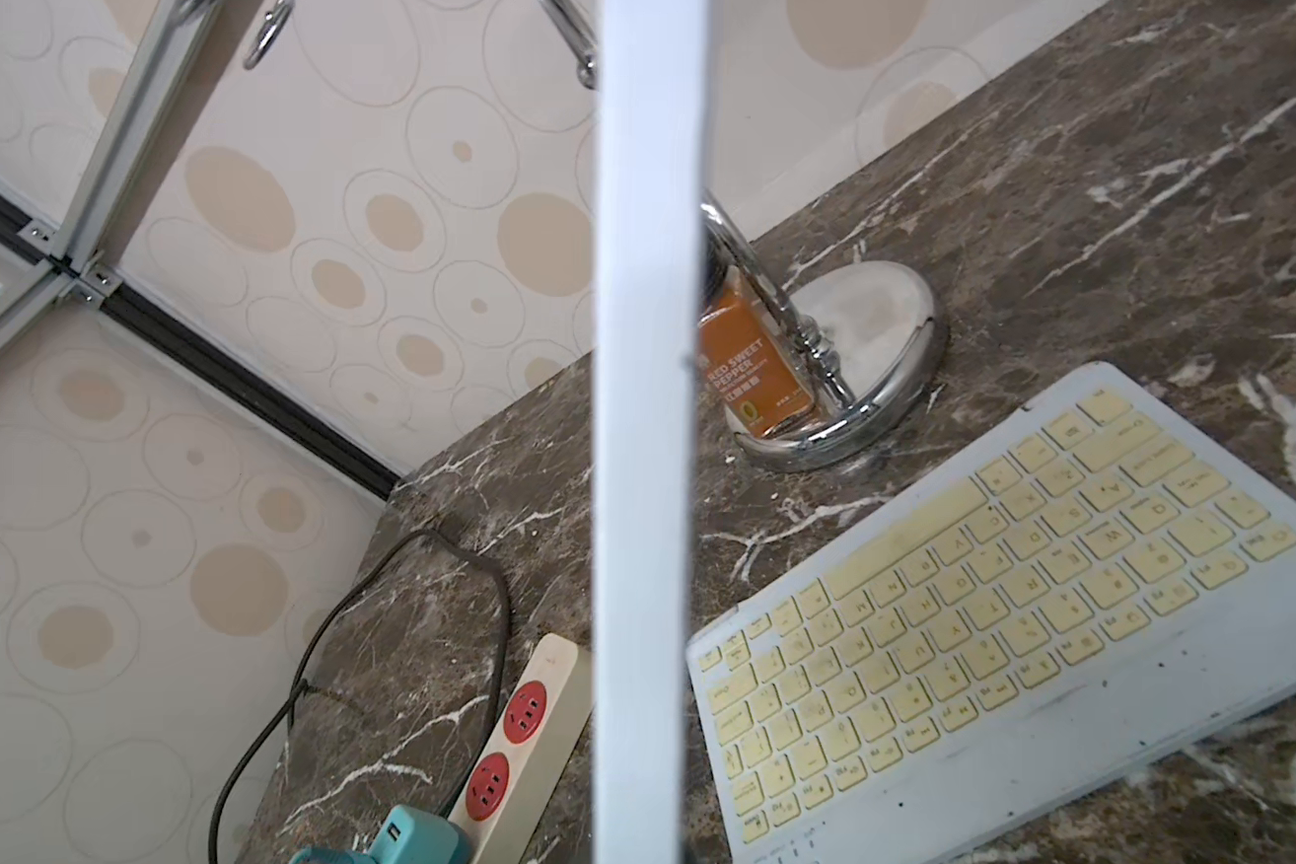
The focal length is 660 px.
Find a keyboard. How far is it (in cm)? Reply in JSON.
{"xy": [1093, 594], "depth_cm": 25.3}
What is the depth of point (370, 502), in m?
0.950
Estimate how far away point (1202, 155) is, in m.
0.327
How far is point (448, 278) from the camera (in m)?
0.713
